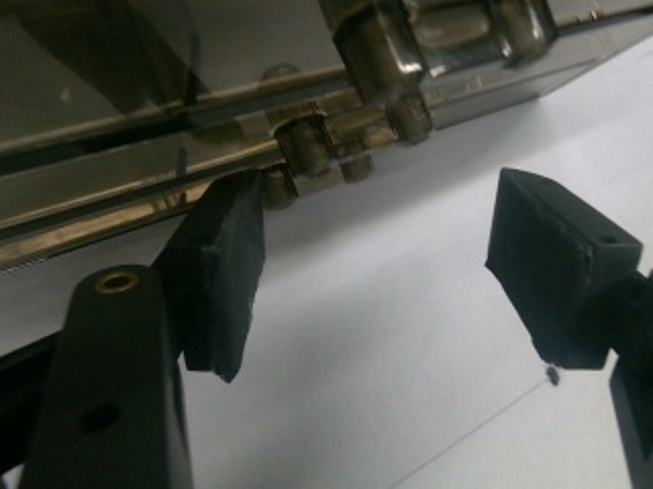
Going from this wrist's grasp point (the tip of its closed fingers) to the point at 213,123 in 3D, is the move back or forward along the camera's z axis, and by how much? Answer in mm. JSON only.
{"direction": "back", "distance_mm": 37}

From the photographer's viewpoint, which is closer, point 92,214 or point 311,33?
point 311,33

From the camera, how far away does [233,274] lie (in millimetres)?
83

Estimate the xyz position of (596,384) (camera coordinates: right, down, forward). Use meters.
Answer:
(0.111, 0.057, 0.174)

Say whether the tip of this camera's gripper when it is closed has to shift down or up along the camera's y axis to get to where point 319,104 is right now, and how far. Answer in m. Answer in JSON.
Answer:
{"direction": "up", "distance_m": 0.020}

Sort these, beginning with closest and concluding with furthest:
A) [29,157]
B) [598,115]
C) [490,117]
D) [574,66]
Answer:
[29,157], [574,66], [490,117], [598,115]

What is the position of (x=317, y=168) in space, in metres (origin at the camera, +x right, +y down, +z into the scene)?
(-0.002, -0.014, 0.081)

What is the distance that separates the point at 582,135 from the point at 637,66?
59mm

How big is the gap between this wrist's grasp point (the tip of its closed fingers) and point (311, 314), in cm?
4.4

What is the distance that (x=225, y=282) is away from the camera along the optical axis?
3.10 inches

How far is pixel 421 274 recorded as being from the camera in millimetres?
153

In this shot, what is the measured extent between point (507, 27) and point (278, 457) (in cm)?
12.3

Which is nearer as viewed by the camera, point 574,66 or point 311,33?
point 311,33

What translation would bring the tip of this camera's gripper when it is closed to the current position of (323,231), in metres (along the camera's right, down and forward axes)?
(-0.012, 0.000, 0.036)

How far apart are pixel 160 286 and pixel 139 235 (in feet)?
0.180

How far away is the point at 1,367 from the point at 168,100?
0.147 feet

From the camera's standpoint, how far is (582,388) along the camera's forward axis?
17.1cm

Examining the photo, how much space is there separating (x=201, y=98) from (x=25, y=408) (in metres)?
0.050

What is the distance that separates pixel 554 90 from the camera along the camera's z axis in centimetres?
17.7

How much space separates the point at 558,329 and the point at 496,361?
0.275ft

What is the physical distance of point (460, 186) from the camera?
0.535 ft

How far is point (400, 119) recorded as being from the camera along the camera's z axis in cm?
8.7

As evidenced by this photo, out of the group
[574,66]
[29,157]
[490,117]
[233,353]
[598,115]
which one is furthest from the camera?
[598,115]

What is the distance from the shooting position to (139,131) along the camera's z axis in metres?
0.066

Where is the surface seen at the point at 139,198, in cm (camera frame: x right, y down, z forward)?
(-3.8, -0.9, 9.2)

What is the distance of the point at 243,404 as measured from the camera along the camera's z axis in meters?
0.129
